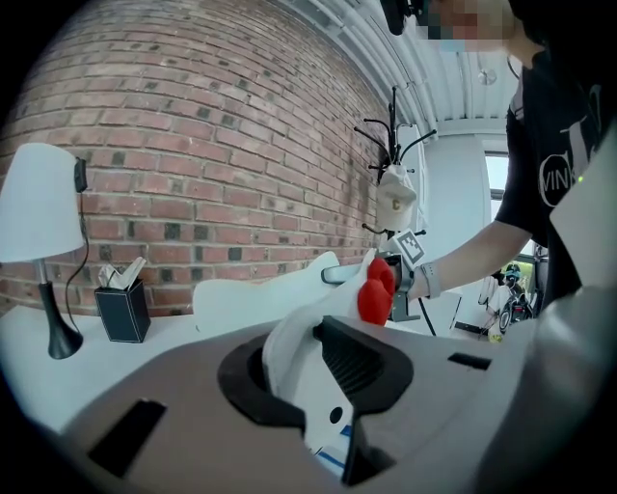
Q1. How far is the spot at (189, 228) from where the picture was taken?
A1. 0.325 m

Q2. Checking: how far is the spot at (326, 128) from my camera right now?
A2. 0.601 m

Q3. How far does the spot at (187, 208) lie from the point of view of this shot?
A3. 0.315 m

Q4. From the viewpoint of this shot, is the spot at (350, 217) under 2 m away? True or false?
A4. True

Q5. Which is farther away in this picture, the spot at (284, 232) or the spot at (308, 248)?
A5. The spot at (308, 248)

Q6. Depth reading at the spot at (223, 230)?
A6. 0.390 m

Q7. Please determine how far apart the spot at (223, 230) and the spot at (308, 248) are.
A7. 0.346 m

